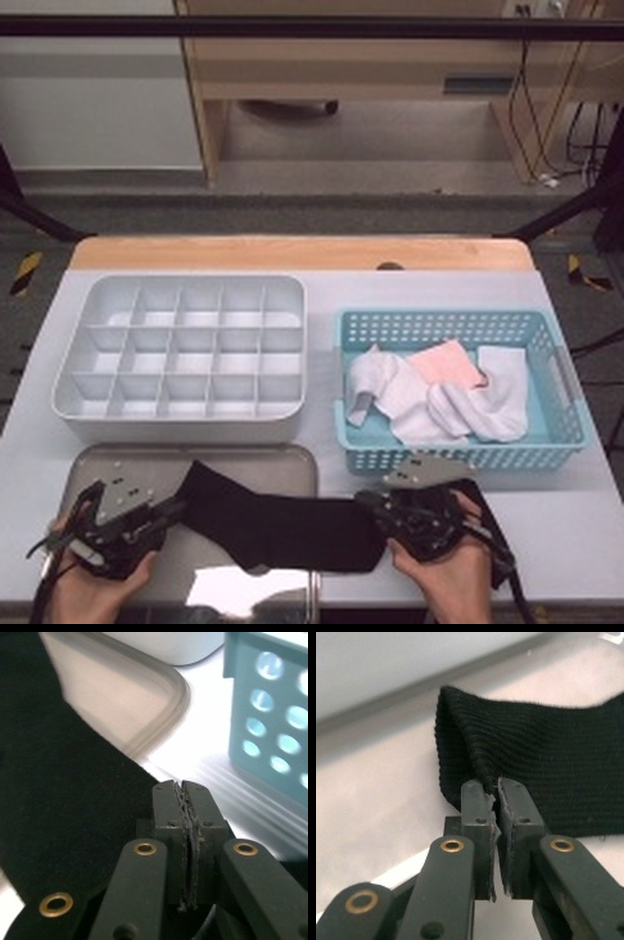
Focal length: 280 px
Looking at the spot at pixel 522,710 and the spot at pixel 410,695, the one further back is the spot at pixel 410,695.
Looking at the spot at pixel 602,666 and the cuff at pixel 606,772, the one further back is the spot at pixel 602,666.
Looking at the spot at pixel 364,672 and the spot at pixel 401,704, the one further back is the spot at pixel 401,704.
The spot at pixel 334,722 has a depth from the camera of 14.5 cm.
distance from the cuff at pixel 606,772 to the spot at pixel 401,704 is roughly 11.4 cm
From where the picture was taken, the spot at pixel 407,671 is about 14.8 cm away.
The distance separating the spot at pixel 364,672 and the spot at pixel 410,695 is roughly 3.2 cm.
